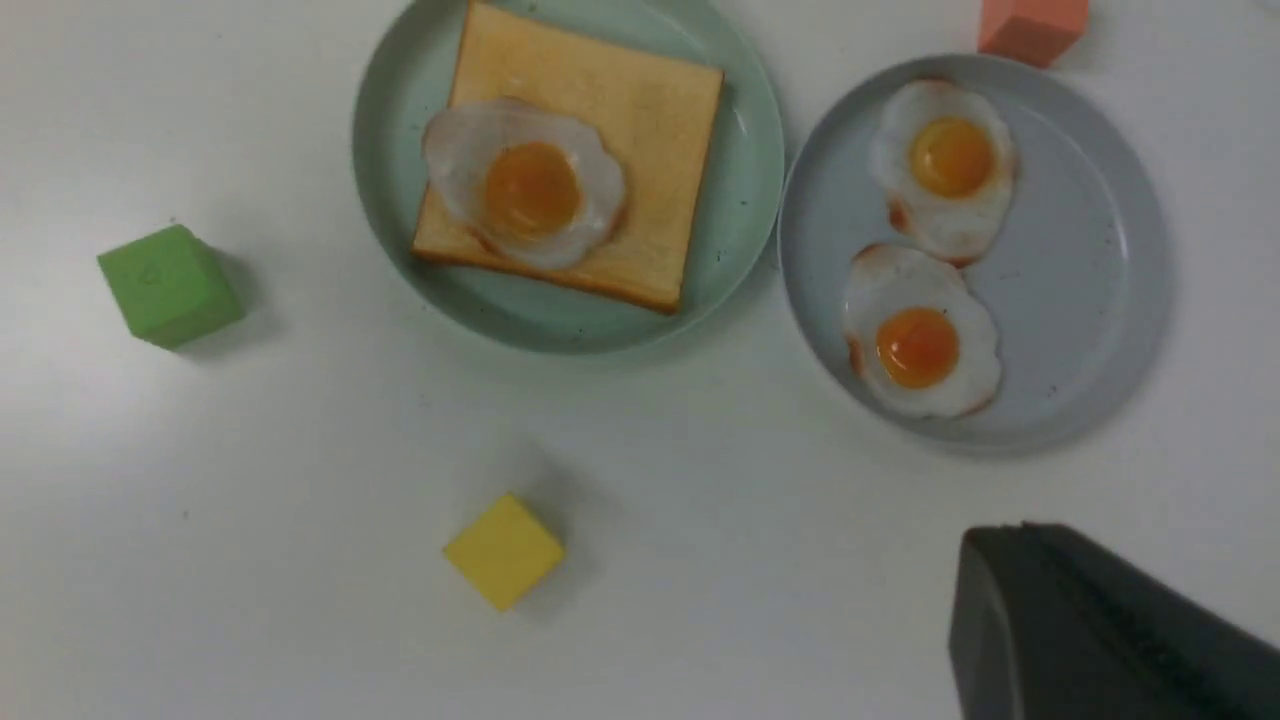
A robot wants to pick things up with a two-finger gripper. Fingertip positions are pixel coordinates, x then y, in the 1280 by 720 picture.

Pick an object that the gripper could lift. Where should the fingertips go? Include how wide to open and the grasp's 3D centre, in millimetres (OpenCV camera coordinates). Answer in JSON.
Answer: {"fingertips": [[115, 322], [251, 264]], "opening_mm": 57, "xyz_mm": [-194, -34, 374]}

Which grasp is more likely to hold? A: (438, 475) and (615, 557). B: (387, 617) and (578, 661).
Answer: A

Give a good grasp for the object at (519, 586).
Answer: [[453, 594], [560, 501]]

